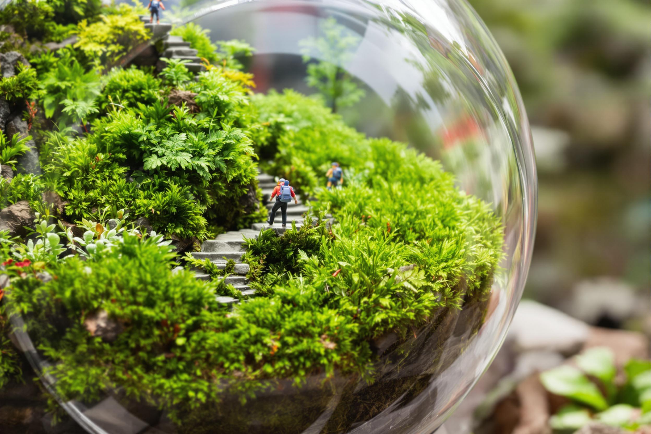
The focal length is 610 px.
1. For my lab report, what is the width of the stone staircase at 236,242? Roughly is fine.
For the stone staircase at 236,242, the width is 0.02 m.
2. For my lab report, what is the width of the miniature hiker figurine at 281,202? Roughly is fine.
For the miniature hiker figurine at 281,202, the width is 0.01 m.
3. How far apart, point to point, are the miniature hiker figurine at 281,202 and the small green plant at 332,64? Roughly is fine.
Going straight from the miniature hiker figurine at 281,202 to the small green plant at 332,64 covers 0.09 m.
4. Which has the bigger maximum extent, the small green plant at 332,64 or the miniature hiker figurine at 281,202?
Comparing the small green plant at 332,64 and the miniature hiker figurine at 281,202, the one that measures more along its longest axis is the small green plant.
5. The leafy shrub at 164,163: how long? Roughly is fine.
A ruler laid along the leafy shrub at 164,163 would read about 0.08 m.
